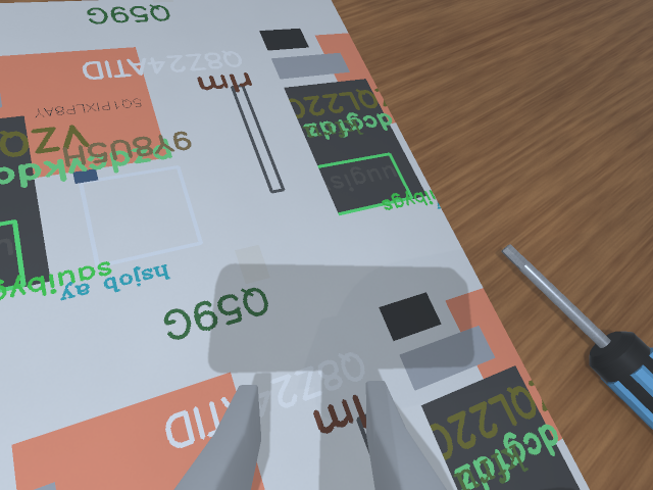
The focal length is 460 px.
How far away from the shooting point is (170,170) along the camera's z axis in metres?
0.18

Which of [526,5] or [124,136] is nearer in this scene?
[124,136]

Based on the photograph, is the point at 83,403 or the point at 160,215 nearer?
the point at 83,403

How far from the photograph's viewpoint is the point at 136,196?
0.17 metres

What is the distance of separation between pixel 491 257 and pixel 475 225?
0.64 inches

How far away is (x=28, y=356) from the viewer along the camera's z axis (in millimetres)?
137

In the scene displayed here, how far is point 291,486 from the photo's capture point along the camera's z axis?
5.45 inches

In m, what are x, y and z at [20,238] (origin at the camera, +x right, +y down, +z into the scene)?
(-0.102, -0.002, 0.153)

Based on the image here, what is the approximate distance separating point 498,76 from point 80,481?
0.857 ft

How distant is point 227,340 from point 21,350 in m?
0.06

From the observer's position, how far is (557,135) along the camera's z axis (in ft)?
0.80

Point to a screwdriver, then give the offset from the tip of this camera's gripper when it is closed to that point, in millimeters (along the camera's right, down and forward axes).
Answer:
(609, 352), offset (108, -5, 45)

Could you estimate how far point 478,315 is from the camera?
181mm

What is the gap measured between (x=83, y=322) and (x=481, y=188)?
171 millimetres

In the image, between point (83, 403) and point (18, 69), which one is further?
point (18, 69)

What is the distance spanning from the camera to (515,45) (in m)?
0.27

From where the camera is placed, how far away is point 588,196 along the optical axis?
0.744 feet

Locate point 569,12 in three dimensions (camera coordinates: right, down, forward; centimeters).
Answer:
(16.1, -15.3, 30.1)
